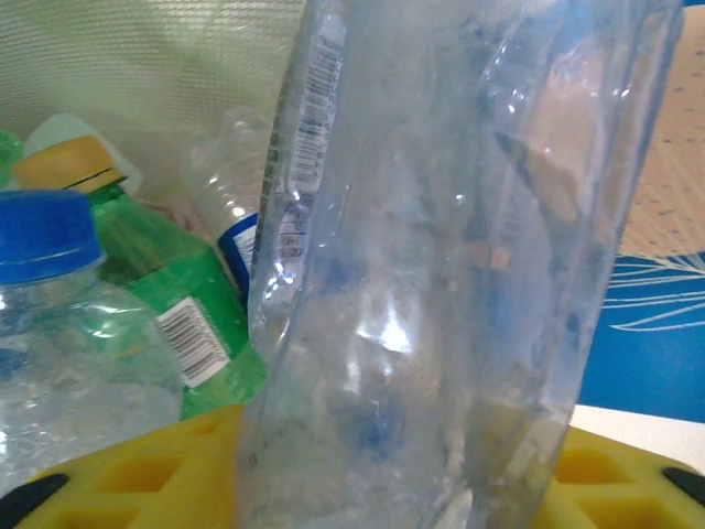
To centre the blue label seen at (237, 237) in the next shot, should the wrist yaw left or right?
=> left
If a cursor moved straight across the picture from right to left, would it pass the blue cap seen at (44, 235) before the barcode label seen at (196, 343)?
=> no
After swapping the blue label seen at (237, 237) with the blue cap seen at (44, 235), is the blue cap seen at (44, 235) on the left or right side of the blue label seen at (237, 237), as seen by the camera?
=> right
Which of the blue cap seen at (44, 235) or the blue label seen at (237, 237) could the wrist camera touch with a longer straight move?
=> the blue label
Would a depth camera at this viewpoint give the blue cap seen at (44, 235) a lesser depth reading than the blue label seen at (237, 237)?
=> yes
